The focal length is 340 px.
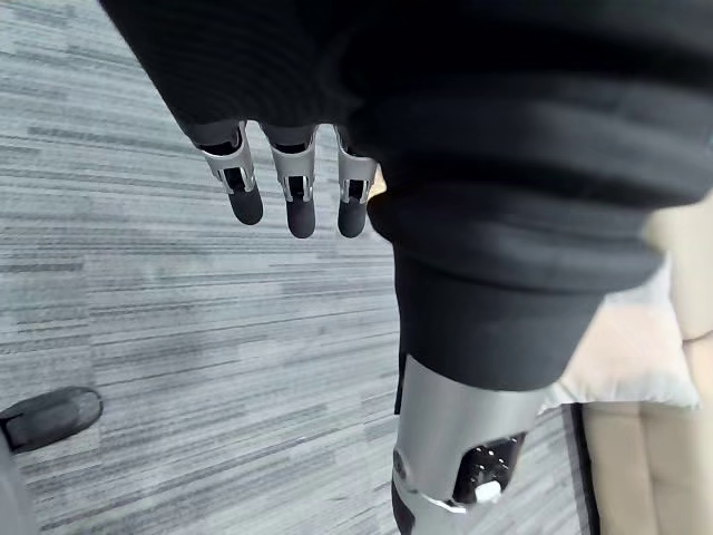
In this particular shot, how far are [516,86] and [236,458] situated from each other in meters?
0.664

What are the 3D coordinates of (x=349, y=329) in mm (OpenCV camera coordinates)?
(-33, 109, 717)

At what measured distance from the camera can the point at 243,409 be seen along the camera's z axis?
585mm

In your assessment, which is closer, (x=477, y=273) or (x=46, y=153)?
(x=477, y=273)

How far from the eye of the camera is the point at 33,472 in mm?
443

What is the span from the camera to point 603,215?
0.058m

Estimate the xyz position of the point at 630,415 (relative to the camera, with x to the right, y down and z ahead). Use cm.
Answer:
(87.6, 45.2, 110.9)

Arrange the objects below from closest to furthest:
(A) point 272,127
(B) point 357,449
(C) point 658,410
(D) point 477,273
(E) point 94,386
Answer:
(D) point 477,273
(A) point 272,127
(E) point 94,386
(B) point 357,449
(C) point 658,410

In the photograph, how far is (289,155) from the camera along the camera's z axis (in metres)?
0.143

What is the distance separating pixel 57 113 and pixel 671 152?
0.712 metres

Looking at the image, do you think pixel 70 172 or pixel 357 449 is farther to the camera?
pixel 357 449

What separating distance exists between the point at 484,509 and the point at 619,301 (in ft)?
3.690

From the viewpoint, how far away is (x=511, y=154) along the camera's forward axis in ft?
0.175

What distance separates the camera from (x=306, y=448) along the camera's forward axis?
63.7 cm

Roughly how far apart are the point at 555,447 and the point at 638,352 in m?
0.406

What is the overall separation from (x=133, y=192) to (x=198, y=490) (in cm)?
48.5

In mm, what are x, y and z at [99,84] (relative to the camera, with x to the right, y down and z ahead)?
(-416, -305, 528)

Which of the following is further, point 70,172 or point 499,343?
point 70,172

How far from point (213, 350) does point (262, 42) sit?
0.584 meters

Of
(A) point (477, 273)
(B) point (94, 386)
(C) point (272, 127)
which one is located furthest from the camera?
(B) point (94, 386)

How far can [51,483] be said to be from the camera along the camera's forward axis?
1.483ft

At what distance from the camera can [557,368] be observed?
0.239 feet

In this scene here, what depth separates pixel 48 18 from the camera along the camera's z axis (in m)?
0.505
